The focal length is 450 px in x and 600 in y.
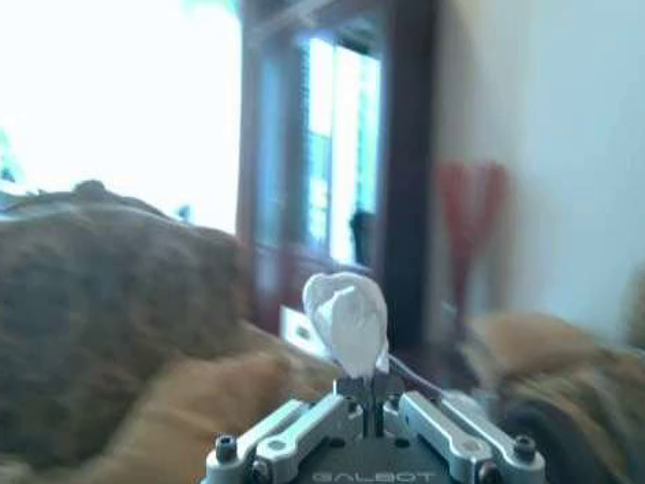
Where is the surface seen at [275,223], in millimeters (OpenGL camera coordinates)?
(-340, 106, -3307)

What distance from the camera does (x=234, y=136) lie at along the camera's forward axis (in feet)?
12.367

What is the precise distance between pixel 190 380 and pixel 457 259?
1.405 metres

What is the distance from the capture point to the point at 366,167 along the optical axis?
8.444ft

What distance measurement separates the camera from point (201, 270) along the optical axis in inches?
60.79

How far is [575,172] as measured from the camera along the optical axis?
196.2 cm

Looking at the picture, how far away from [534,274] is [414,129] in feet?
2.851

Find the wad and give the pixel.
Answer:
(347,315)

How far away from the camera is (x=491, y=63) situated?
2305 millimetres

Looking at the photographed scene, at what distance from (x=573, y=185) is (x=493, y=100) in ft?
1.770

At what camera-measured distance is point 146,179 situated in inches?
135.93

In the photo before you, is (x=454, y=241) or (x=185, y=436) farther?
(x=454, y=241)

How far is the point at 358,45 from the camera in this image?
257.1cm

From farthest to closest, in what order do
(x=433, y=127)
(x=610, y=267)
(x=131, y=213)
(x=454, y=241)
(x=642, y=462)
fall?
(x=433, y=127)
(x=454, y=241)
(x=610, y=267)
(x=131, y=213)
(x=642, y=462)

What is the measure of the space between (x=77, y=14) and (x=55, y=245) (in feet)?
7.987

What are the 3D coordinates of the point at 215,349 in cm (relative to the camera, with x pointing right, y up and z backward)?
(-36.3, -27.4, -153.6)

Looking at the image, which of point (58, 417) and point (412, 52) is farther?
point (412, 52)

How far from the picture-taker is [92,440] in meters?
1.268
